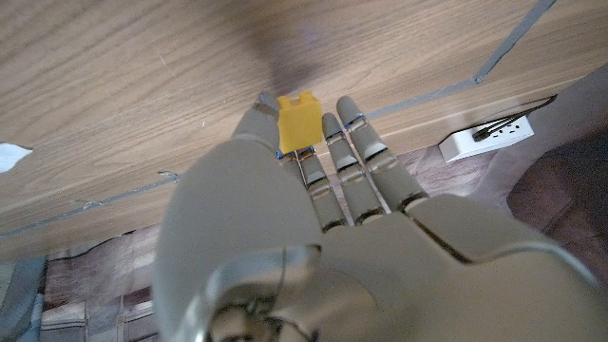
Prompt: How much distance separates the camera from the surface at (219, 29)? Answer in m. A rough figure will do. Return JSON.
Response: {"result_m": 0.14}

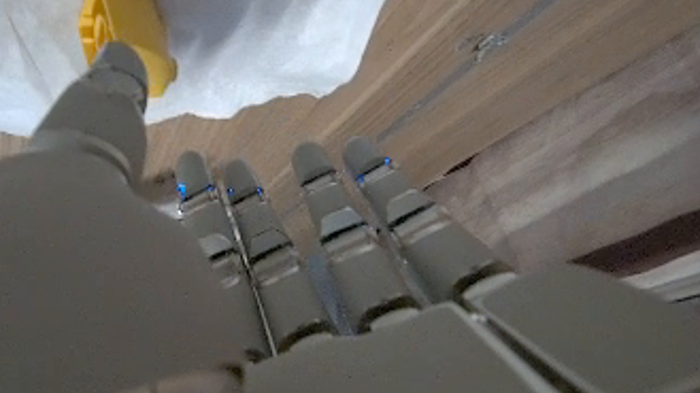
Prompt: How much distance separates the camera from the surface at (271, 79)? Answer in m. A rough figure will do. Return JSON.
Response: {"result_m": 0.28}

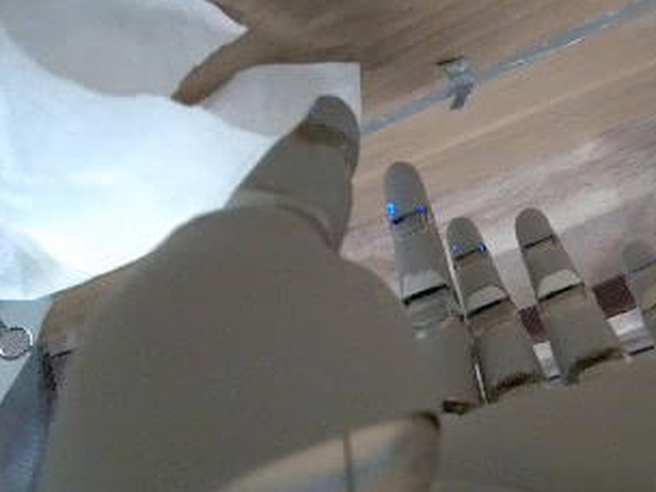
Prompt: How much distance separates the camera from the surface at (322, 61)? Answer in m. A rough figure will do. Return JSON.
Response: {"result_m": 0.19}

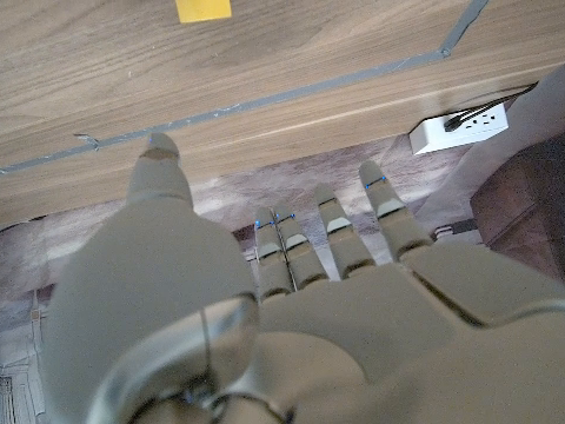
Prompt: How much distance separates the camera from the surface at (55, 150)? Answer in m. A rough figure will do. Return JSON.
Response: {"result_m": 0.34}

